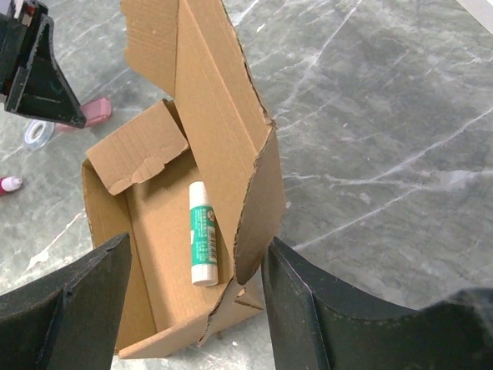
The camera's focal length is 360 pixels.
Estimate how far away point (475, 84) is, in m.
0.243
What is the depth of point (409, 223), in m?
0.231
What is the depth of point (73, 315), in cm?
8.7
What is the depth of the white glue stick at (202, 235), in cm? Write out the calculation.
Real size ~ 8.3 cm
Edge pixels: (200, 181), (205, 285)
Size in the image = sqrt((205 - 200)**2 + (285 - 181)**2) = 104 px
Distance from the camera = focal length * real size / size in the image = 360 * 8.3 / 104 = 28.7 cm
